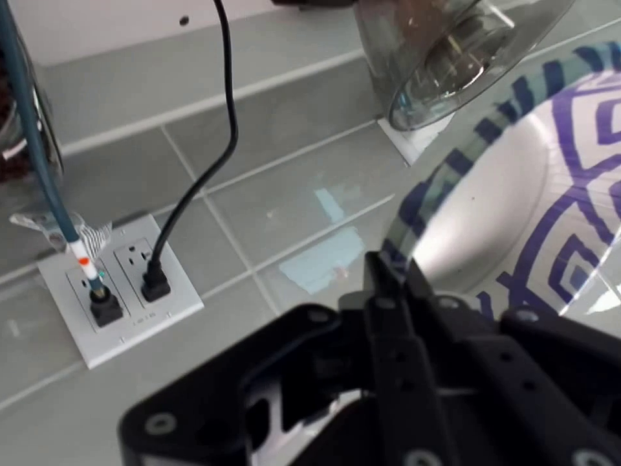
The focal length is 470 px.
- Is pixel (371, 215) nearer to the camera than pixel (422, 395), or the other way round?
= pixel (422, 395)
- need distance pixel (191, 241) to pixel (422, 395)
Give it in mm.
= 439
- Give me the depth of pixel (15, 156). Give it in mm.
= 413
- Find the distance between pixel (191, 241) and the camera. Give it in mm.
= 499
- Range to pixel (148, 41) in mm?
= 568
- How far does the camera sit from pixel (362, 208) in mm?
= 570
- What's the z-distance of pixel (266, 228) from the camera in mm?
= 527
